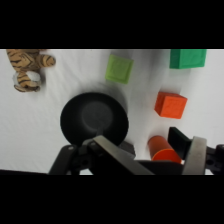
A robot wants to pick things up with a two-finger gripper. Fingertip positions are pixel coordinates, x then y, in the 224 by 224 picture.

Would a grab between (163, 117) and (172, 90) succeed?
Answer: Yes

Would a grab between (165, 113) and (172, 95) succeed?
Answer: No

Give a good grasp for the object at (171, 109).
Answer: [[163, 119], [174, 89]]

